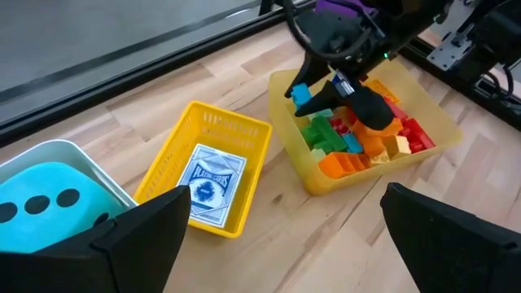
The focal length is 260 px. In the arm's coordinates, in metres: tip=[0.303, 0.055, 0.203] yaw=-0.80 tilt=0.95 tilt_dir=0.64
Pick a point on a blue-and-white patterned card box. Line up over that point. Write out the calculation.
Blue-and-white patterned card box: pixel (214, 169)
Spot straight below the gripper: (236, 275)
Offset right in the picture ~ -0.036 m
Offset up in the picture ~ 0.107 m
Picture right, in the arm's axes = (cos(yaw), sin(yaw)) = (cos(-0.80), sin(-0.80)) = (0.697, -0.717)
Picture up, in the arm's axes = (-sin(yaw), cos(yaw)) = (0.717, 0.697)
Move = offset right * picture right + offset up * picture up = -0.036 * (0.697, -0.717) + 0.107 * (0.717, 0.697) = (0.052, 0.100) m
Target = tip + move = (0.303, 0.055) + (0.052, 0.100) = (0.355, 0.155) m
Length of the move = sqrt(0.052**2 + 0.100**2) = 0.113 m
Lined up before the move (within 0.02 m)? 0.113 >= 0.02, so no
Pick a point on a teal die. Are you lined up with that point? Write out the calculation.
Teal die: pixel (57, 203)
Spot straight below the gripper: (236, 275)
Offset right in the picture ~ -0.160 m
Offset up in the picture ~ 0.037 m
Picture right, in the arm's axes = (cos(yaw), sin(yaw)) = (cos(-0.80), sin(-0.80)) = (0.697, -0.717)
Picture up, in the arm's axes = (-sin(yaw), cos(yaw)) = (0.717, 0.697)
Move = offset right * picture right + offset up * picture up = -0.160 * (0.697, -0.717) + 0.037 * (0.717, 0.697) = (-0.085, 0.141) m
Target = tip + move = (0.303, 0.055) + (-0.085, 0.141) = (0.218, 0.196) m
Length of the move = sqrt((-0.085)**2 + 0.141**2) = 0.165 m
Lined up (within 0.02 m)? 0.165 >= 0.02, so no
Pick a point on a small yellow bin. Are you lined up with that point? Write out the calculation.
Small yellow bin: pixel (212, 126)
Spot straight below the gripper: (236, 275)
Offset right in the picture ~ -0.045 m
Offset up in the picture ~ 0.180 m
Picture right, in the arm's axes = (cos(yaw), sin(yaw)) = (cos(-0.80), sin(-0.80)) = (0.697, -0.717)
Picture up, in the arm's axes = (-sin(yaw), cos(yaw)) = (0.717, 0.697)
Move = offset right * picture right + offset up * picture up = -0.045 * (0.697, -0.717) + 0.180 * (0.717, 0.697) = (0.098, 0.158) m
Target = tip + move = (0.303, 0.055) + (0.098, 0.158) = (0.401, 0.213) m
Length of the move = sqrt(0.098**2 + 0.158**2) = 0.186 m
Lined up (within 0.02 m)? 0.186 >= 0.02, so no
